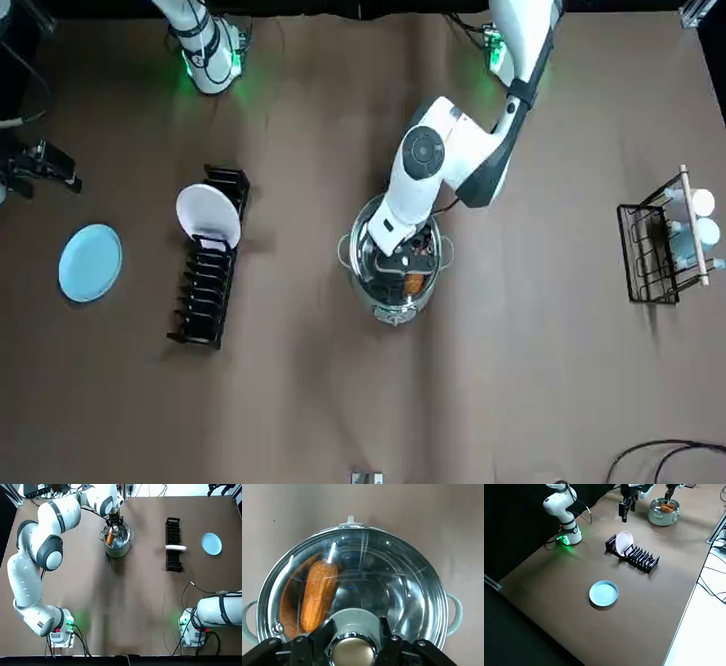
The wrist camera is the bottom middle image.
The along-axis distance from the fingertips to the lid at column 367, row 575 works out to 12.3 cm.
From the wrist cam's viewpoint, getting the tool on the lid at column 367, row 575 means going up.
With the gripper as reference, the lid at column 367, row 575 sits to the right.
